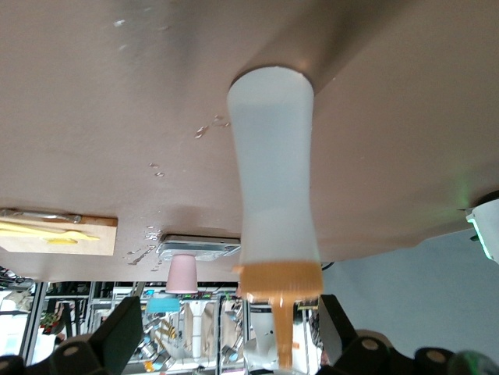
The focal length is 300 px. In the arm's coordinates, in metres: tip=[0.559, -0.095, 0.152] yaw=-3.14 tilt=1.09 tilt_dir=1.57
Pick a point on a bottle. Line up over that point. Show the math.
Bottle: at (274, 203)
Going straight down, the gripper lands at: (233, 68)
Gap right in the image ≈ 0.027 m
Gap up in the image ≈ -0.007 m
Image right, in the arm's axes = (cos(yaw), sin(yaw)) = (cos(-3.14), sin(-3.14)) = (-1.000, -0.002)
Image up, in the arm's axes = (-sin(yaw), cos(yaw)) = (0.002, -1.000)
Move = gap right × image right + gap up × image up = 0.027 × (-1.000, -0.002) + (-0.007) × (0.002, -1.000) = (-0.027, 0.007) m
New position = tip + move = (0.559, -0.095) + (-0.027, 0.007) = (0.532, -0.088) m
Distance to move = √((-0.027)² + 0.007²) = 0.028 m
Lined up already (within 0.02 m)? 0.028 ≥ 0.02, so no
